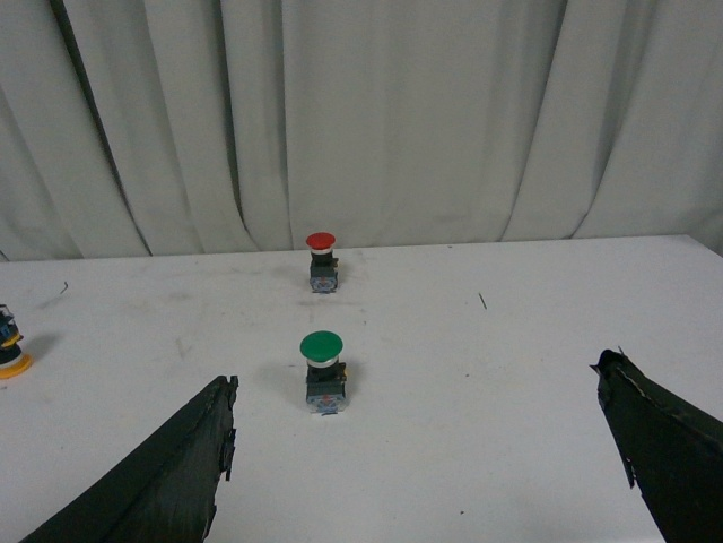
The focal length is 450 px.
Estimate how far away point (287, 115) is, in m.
0.57
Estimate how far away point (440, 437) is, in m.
0.41
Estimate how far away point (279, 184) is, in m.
0.64
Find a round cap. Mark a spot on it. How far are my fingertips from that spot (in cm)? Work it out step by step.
Where the fingertips would meet: pixel (397, 378), depth ≈ 10.0 cm
Round cap: pixel (322, 345), depth ≈ 40.1 cm
Ahead = object depth - fingertip depth = 40.1 - 10.0 = 30.1 cm
Right of the fingertips ≈ -4.3 cm
Down from the fingertips ≈ 3.9 cm
Total distance = sqrt(ahead^2 + right^2 + down^2) = sqrt(30.1^2 + (-4.3)^2 + 3.9^2) = 30.7 cm
